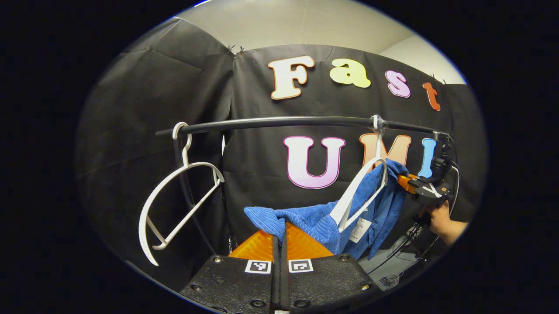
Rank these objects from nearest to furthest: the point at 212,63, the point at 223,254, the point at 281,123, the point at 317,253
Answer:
the point at 317,253 < the point at 281,123 < the point at 212,63 < the point at 223,254

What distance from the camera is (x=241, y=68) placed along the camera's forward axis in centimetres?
71.3

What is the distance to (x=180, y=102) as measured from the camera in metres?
0.396

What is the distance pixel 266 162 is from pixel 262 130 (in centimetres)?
20.9

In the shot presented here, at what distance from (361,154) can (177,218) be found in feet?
3.128

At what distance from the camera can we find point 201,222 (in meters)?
0.621

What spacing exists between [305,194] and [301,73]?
793 mm

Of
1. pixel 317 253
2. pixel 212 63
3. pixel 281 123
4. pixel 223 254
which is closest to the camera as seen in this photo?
pixel 317 253

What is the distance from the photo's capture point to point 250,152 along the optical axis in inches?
30.36

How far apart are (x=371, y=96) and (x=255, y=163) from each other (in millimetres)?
794

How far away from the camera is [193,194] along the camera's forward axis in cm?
56.9

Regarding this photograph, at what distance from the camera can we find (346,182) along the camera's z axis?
0.694 meters

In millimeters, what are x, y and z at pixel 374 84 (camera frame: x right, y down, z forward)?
(540, -483, 539)

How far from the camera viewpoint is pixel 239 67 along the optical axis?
712 mm

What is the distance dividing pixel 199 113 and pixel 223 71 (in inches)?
14.93

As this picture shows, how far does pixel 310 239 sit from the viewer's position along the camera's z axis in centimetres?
9.7

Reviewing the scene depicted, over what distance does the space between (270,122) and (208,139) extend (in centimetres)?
53.5

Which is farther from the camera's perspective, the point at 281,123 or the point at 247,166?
the point at 247,166

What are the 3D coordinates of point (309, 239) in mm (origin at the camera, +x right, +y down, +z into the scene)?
(26, 76, 98)

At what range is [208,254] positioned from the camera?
2.058 ft

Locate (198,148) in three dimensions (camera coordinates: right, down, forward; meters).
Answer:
(-0.375, -0.062, 0.569)

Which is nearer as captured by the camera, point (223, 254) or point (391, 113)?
point (391, 113)

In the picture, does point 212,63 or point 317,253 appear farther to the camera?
point 212,63
